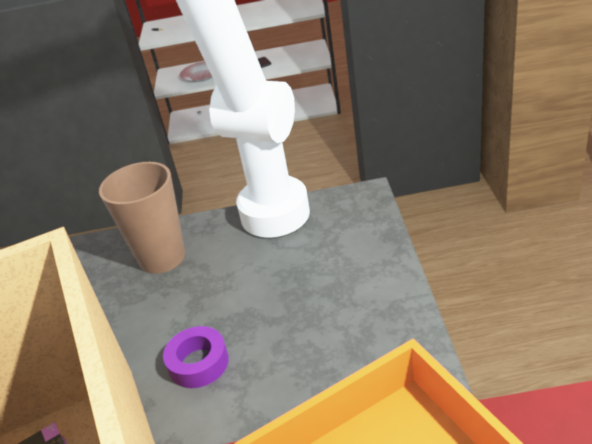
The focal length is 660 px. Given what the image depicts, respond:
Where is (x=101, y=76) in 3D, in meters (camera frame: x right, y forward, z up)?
(-0.497, 1.691, 0.371)

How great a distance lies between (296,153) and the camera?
2.145 m

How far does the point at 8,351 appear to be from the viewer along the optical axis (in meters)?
0.524

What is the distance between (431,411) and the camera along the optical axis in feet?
1.710

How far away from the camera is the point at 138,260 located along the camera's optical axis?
70.9cm

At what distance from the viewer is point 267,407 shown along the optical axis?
554 mm

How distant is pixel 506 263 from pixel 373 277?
3.440 ft

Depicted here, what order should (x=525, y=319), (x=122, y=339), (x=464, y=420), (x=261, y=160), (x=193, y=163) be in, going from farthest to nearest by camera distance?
(x=193, y=163) > (x=525, y=319) > (x=261, y=160) > (x=122, y=339) > (x=464, y=420)

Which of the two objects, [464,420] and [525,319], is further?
[525,319]

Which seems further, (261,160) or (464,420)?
(261,160)

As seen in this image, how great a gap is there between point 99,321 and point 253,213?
10.41 inches

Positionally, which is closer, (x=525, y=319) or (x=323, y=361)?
(x=323, y=361)

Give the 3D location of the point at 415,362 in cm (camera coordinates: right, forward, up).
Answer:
(9.5, 52.7, -11.1)

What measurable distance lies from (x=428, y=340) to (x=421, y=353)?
7.1 centimetres

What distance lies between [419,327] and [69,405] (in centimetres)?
31.7

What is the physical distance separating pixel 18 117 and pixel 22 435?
4.427ft

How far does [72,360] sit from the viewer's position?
1.823ft

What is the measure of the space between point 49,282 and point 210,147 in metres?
1.778

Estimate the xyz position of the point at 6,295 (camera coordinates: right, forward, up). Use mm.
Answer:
(-217, 498, -55)

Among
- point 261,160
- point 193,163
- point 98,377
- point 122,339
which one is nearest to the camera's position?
point 98,377

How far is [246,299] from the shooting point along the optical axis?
2.164ft

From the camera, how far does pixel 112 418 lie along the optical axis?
353 millimetres

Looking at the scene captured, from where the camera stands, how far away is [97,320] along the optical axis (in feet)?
1.529
